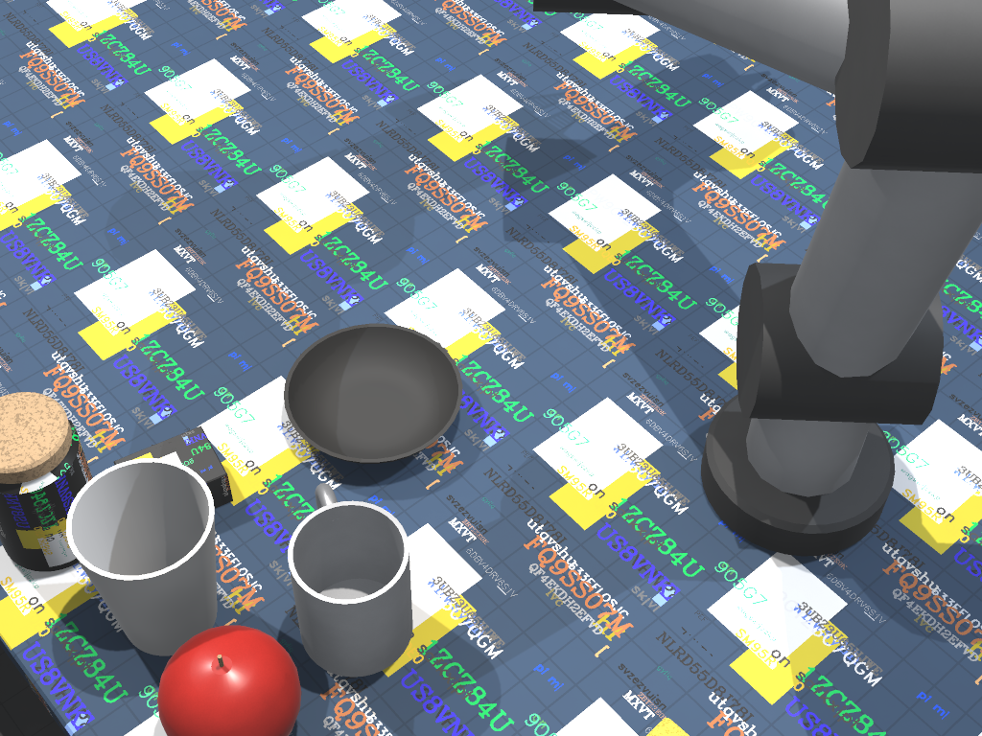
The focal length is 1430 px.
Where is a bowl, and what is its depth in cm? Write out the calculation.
Pixel: (373, 393)
Endpoints: (284, 393), (461, 393)
Apparent size = 461 - 284 = 177 px
True size ≈ 12.4 cm
Depth = focal length × true size / apparent size = 1430 × 12.4 / 177 = 100.2 cm
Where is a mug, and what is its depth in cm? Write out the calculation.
Pixel: (351, 568)
Endpoints: (346, 501), (354, 675)
Apparent size = √((354 - 346)² + (675 - 501)²) = 174 px
True size ≈ 11.0 cm
Depth = focal length × true size / apparent size = 1430 × 11.0 / 174 = 90.4 cm
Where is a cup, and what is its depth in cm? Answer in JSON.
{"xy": [147, 538], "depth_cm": 89.8}
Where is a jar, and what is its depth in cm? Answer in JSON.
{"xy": [38, 480], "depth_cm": 86.0}
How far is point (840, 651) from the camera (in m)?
0.905
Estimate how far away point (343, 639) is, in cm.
85.2
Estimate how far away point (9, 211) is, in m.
1.144
